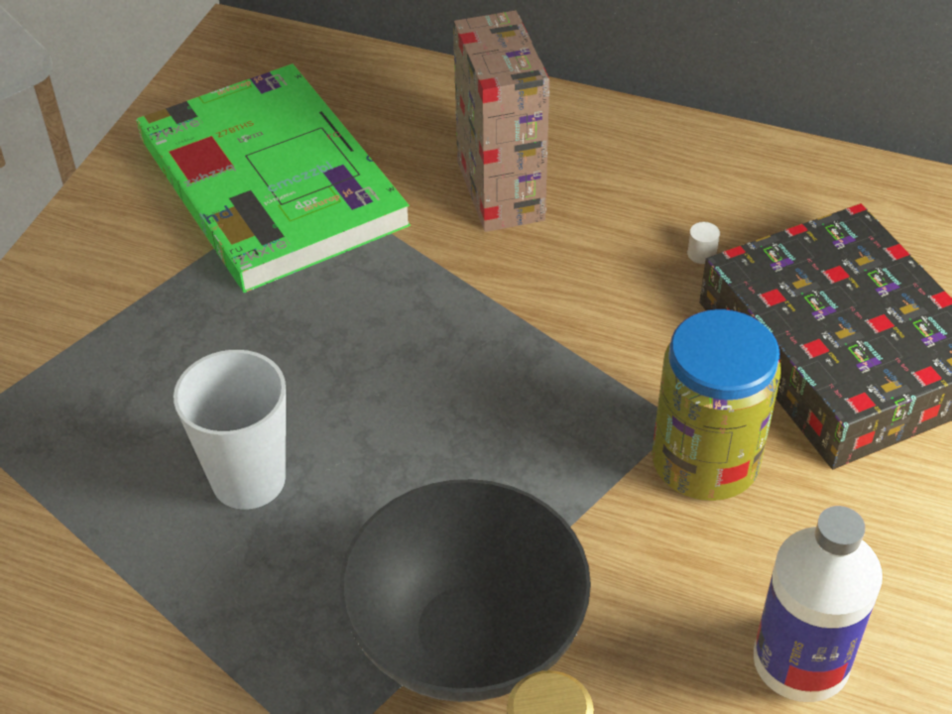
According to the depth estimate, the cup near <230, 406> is 1.2 m from the camera.
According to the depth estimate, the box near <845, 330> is 1.2 m from the camera.
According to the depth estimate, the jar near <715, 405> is 1.1 m from the camera.
